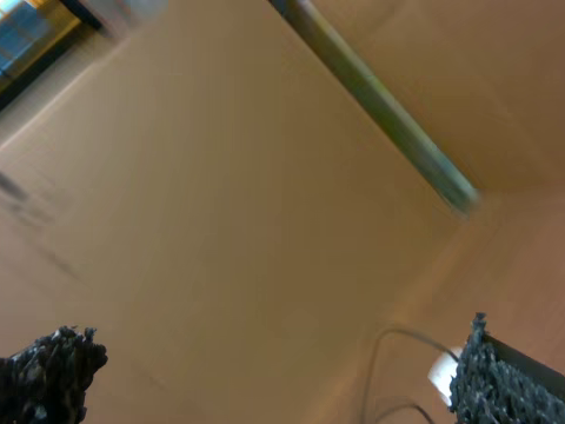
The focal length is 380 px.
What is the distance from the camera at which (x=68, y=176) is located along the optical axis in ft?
2.179

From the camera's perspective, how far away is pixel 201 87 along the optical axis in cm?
71.5

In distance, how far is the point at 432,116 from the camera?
2.448 feet

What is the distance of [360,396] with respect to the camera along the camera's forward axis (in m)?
0.667

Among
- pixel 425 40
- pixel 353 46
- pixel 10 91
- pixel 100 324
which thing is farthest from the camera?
pixel 10 91

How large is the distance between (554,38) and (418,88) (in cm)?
24.6

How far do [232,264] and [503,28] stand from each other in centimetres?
57.2

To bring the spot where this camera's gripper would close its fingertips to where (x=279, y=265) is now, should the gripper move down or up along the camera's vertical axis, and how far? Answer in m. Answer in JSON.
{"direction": "down", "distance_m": 0.071}

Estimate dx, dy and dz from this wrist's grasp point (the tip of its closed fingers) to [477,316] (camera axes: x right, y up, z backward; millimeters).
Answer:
(306, -128, -503)

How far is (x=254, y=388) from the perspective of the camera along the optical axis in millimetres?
742

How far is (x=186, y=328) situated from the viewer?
71.4 cm

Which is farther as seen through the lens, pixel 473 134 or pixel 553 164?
pixel 473 134

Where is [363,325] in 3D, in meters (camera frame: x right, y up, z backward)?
(0.167, -0.236, -0.795)

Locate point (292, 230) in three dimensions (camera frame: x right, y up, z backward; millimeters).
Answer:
(20, -36, -761)

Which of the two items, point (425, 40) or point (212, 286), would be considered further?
point (212, 286)

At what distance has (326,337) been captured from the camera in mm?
776

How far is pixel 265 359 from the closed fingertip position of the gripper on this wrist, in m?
0.701

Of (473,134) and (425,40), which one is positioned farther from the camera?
(473,134)

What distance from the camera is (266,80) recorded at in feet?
2.443

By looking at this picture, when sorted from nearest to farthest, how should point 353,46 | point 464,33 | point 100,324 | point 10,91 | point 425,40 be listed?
point 464,33 → point 425,40 → point 100,324 → point 353,46 → point 10,91

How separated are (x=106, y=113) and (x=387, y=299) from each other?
0.660 meters

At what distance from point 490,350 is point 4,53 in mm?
2864

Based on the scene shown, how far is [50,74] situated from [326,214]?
2.260m

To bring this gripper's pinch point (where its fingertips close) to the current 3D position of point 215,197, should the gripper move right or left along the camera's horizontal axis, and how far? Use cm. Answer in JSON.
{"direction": "left", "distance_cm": 12.5}

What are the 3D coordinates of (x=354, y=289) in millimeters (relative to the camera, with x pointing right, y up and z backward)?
(150, -159, -793)

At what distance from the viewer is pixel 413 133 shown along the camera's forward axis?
2.707ft

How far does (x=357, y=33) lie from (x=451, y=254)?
1.519 ft
